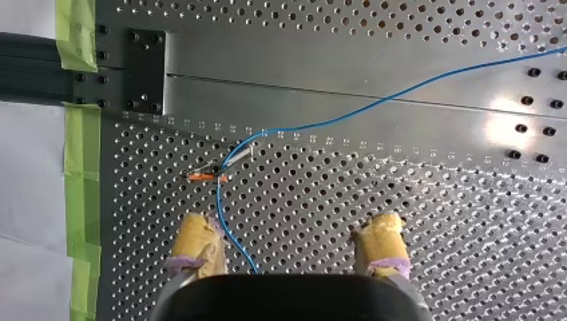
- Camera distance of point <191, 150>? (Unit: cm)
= 51
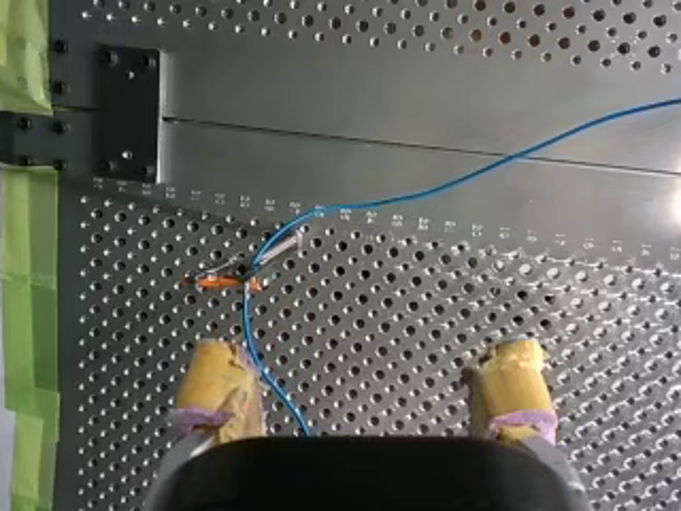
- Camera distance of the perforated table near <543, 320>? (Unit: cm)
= 48
